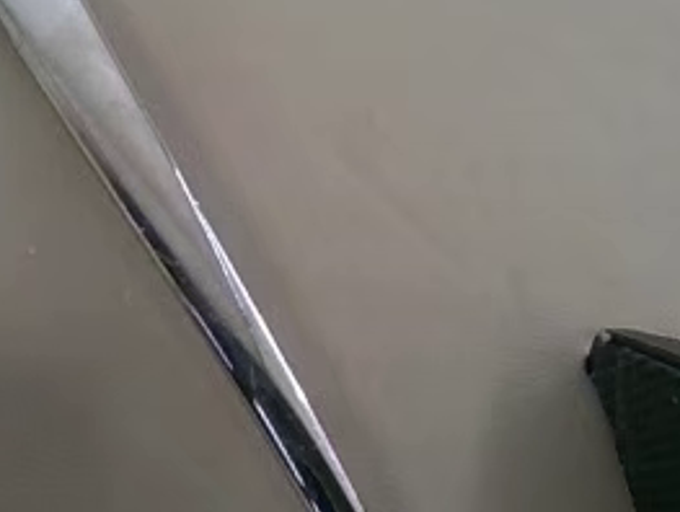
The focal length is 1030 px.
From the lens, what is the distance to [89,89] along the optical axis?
0.11 metres

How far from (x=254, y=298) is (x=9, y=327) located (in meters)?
0.03

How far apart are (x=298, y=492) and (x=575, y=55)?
55mm

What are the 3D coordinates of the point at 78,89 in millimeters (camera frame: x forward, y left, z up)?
(108, 27, 18)

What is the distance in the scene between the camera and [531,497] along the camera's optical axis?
0.340 feet

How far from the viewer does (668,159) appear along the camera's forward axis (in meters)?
0.11

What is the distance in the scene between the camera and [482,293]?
109 mm

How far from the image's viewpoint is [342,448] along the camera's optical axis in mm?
102

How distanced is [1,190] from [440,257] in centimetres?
4.6

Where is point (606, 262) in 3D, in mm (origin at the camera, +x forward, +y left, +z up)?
(111, -27, -1)

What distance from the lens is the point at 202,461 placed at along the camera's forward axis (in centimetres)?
10.0

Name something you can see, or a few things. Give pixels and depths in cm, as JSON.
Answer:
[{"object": "spoon", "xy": [161, 190], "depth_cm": 10.5}]

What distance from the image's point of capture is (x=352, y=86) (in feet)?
0.37

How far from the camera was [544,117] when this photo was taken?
114mm

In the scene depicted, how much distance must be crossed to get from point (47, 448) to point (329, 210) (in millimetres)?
38
